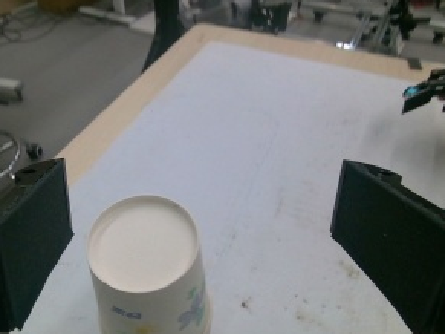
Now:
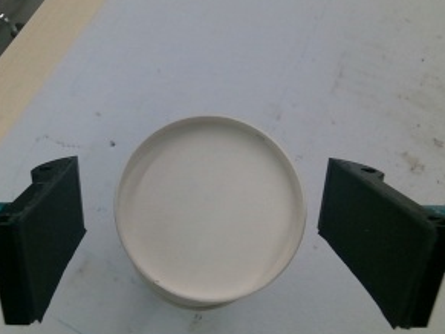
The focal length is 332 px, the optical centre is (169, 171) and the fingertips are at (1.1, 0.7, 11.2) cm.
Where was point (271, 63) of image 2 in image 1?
[226, 197]
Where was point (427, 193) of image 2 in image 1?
[366, 295]
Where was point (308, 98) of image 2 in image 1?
[256, 222]
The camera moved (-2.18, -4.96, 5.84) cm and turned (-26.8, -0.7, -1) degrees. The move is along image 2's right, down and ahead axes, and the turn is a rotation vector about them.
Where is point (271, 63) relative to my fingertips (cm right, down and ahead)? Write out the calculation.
In image 1: (226, 197)
Lens distortion: small
With the camera's turn undone = (226, 197) rotated by (26.8, 0.7, 1) degrees = (236, 36)
Parallax in x = 236 - 271 = -35 px
Pixels from centre = 236 - 169 = 67 px
Depth = (focal length * move right - pixels from centre * move ahead) / parallax = (332 * (-2.18) - 67 * 5.84) / (-35) = (-723.76 - 391.28) / (-35) = -1115.04 / (-35) = 31.9 cm
Right of the camera = (x - centre x) * depth / focal length = (271 - 169) * 31.9 / 332 = 9.8 cm
Down from the camera = (y - centre y) * depth / focal length = (63 - 171) * 31.9 / 332 = -10.4 cm
Offset = (right, down, depth) - fingertips = (9.8, -10.4, 31.9) - (1.1, 0.7, 11.2) = (8.7, -11.1, 20.7) cm
Between the fingers? no
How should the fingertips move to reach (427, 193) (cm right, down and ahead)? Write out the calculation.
In image 1: (366, 295)
Lens distortion: small
With the camera's turn undone = (366, 295) rotated by (26.8, 0.7, 1) degrees = (359, 138)
Parallax in x = 359 - 427 = -68 px
Pixels from centre = 359 - 169 = 190 px
Depth = (focal length * move right - pixels from centre * move ahead) / parallax = (332 * (-2.18) - 190 * 5.84) / (-68) = (-723.76 - 1109.6) / (-68) = -1833.36 / (-68) = 27.0 cm
Right of the camera ~ 21.2 cm
Down from the camera ~ 1.8 cm
Offset = (right, down, depth) - fingertips = (21.2, 1.8, 27.0) - (1.1, 0.7, 11.2) = (20.1, 1.1, 15.8) cm
Between the fingers? no
